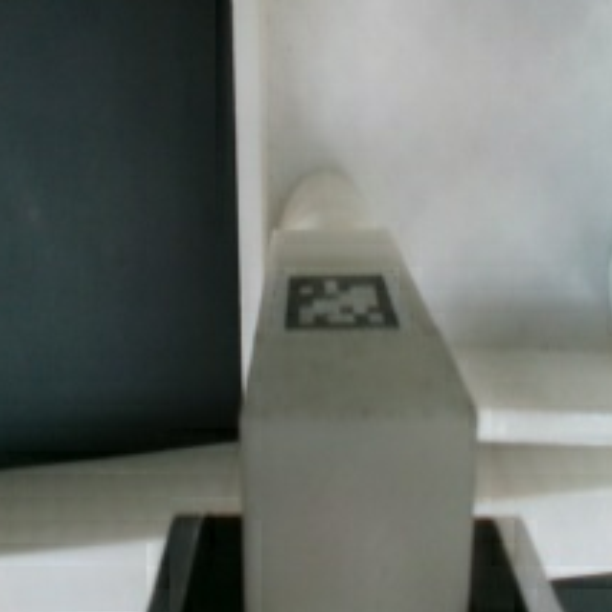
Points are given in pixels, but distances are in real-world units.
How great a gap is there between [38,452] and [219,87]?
0.111m

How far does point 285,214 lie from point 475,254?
0.216ft

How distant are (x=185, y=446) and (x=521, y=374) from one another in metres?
0.124

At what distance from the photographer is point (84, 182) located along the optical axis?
15.6 centimetres

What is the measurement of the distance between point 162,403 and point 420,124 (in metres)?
0.111

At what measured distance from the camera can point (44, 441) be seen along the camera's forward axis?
180 mm

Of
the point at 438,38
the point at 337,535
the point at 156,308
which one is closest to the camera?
the point at 337,535

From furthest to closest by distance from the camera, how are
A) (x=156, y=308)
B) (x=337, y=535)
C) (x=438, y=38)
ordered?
(x=156, y=308), (x=438, y=38), (x=337, y=535)

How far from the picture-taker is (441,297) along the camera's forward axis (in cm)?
16.0

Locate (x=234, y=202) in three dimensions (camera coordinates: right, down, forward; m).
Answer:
(-0.025, -0.020, 0.157)

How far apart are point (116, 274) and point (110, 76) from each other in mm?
39

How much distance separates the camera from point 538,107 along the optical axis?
0.146 metres

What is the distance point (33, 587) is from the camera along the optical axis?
157 mm

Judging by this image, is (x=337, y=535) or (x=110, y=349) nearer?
(x=337, y=535)

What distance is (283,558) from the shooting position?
0.062m

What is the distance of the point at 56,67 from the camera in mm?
147

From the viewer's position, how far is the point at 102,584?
0.512 ft

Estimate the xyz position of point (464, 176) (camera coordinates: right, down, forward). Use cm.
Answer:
(5.3, -2.4, 15.0)

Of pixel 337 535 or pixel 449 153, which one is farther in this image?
pixel 449 153

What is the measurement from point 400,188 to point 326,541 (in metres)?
0.103

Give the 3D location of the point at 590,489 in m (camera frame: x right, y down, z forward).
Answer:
(0.093, 0.034, 0.147)

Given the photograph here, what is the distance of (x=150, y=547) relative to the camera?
15.4 centimetres

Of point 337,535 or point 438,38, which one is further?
point 438,38
